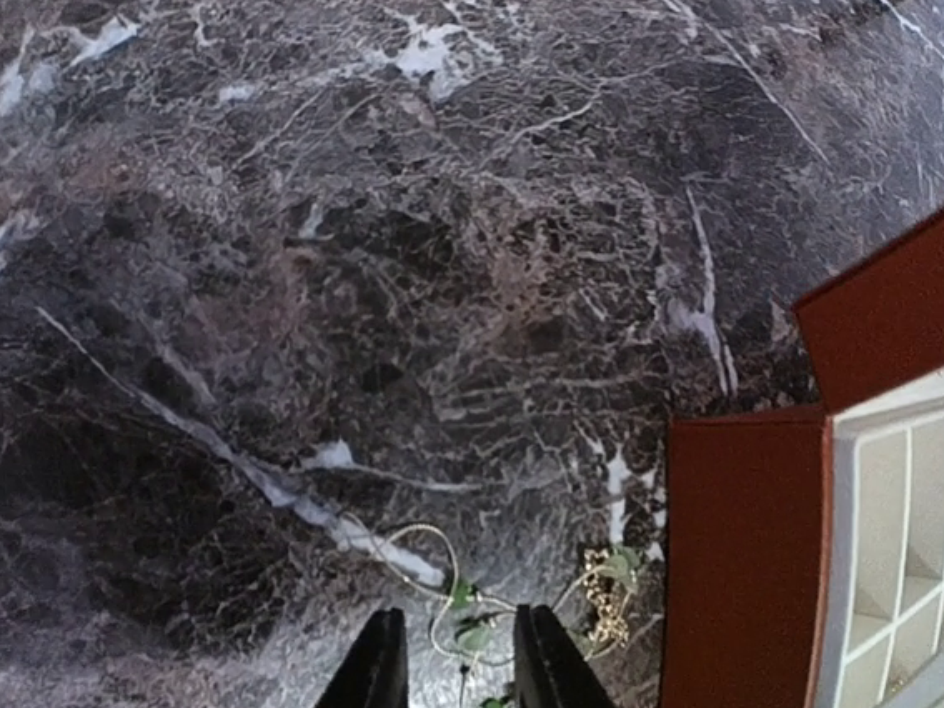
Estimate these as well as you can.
tool tip to the lid, distance please
Tell me briefly.
=> Estimated at 10.6 cm.
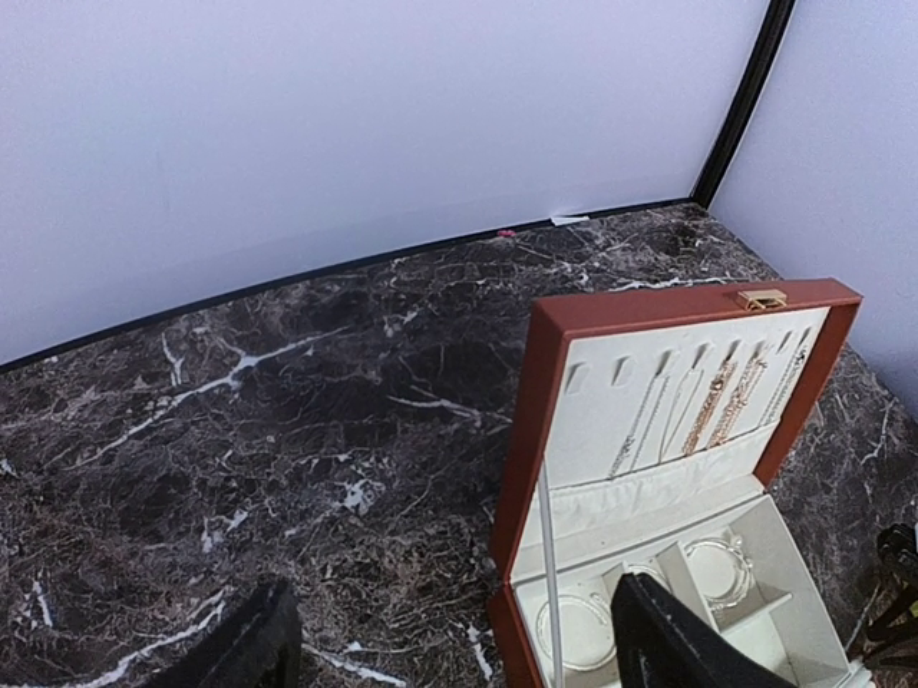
tool tip to the box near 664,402, distance please
Tell me briefly.
=> Estimated at 18.9 cm.
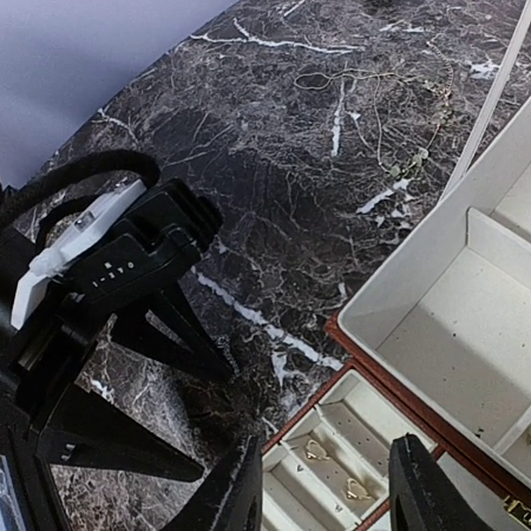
tool tip to the box near 485,330, distance please
Tell me briefly.
=> Estimated at 12.3 cm.
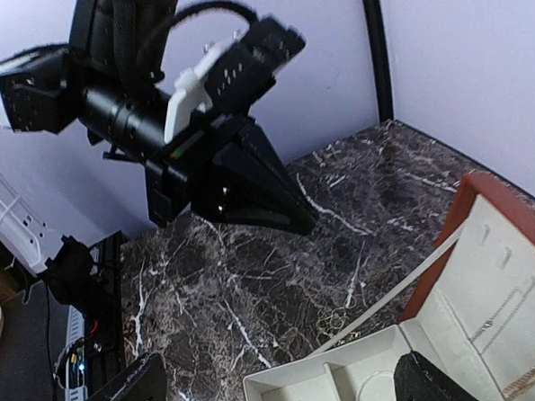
tool tip to the box near 488,315, distance please
Tell me briefly.
=> Estimated at 18.1 cm.
